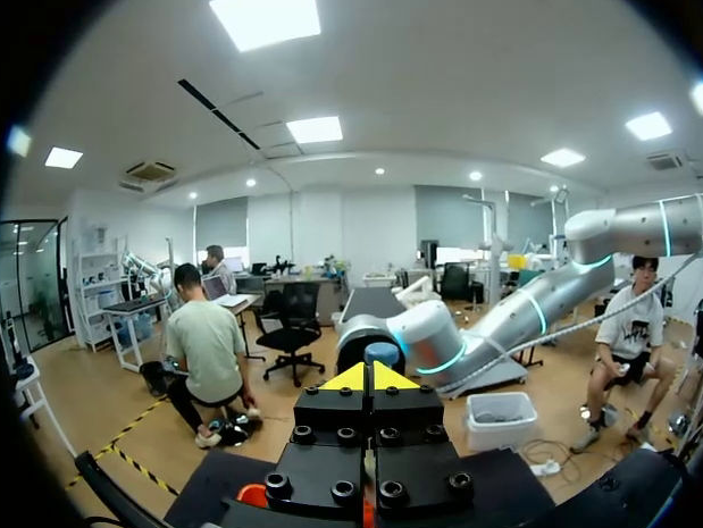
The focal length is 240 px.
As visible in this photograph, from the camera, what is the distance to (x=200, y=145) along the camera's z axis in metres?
2.36

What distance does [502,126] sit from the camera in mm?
2149

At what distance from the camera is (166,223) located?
13.945 feet

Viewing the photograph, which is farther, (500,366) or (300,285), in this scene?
(300,285)

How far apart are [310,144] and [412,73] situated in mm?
1827

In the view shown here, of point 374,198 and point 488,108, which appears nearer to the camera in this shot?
point 488,108

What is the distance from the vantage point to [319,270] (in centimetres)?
380.7

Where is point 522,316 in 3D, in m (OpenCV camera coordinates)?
(0.291, 0.087, 0.329)

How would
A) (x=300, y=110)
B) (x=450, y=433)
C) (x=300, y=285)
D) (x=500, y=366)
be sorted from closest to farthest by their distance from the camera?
(x=450, y=433), (x=500, y=366), (x=300, y=110), (x=300, y=285)

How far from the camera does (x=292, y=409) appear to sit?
1.59m

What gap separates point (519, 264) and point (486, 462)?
4.21 metres

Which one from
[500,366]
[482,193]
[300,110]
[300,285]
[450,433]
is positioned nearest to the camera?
[450,433]

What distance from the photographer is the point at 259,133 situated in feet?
8.04

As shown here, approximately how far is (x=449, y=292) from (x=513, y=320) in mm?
3460

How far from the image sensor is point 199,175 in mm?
3298

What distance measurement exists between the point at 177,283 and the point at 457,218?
5.23 metres

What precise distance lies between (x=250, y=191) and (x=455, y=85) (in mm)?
4330

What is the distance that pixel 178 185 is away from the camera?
10.770 ft

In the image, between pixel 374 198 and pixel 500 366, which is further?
pixel 374 198

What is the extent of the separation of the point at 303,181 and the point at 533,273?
4054 mm

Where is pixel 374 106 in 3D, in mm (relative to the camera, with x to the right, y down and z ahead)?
(206, -1625, 2085)

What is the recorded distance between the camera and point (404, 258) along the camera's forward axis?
16.458 feet

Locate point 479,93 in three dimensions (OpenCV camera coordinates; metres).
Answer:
(1.178, -1.649, 1.624)
